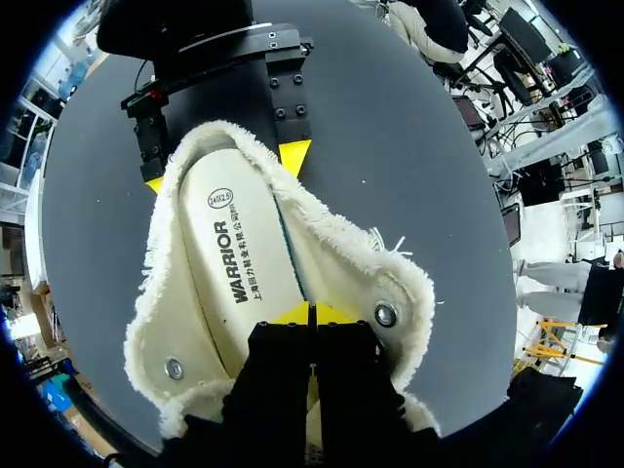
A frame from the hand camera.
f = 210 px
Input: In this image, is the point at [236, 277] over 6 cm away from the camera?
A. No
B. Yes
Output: B. Yes
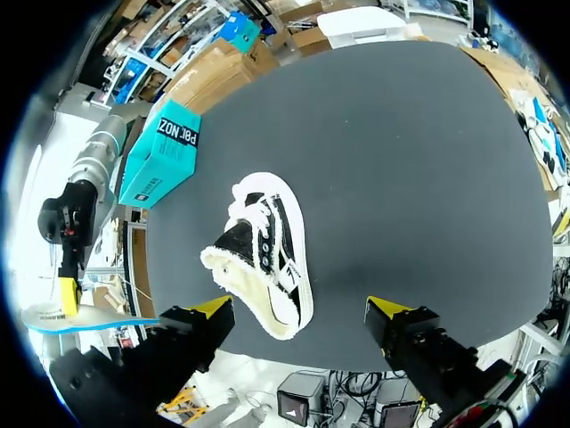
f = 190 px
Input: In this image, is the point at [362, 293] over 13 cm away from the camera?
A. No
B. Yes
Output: B. Yes
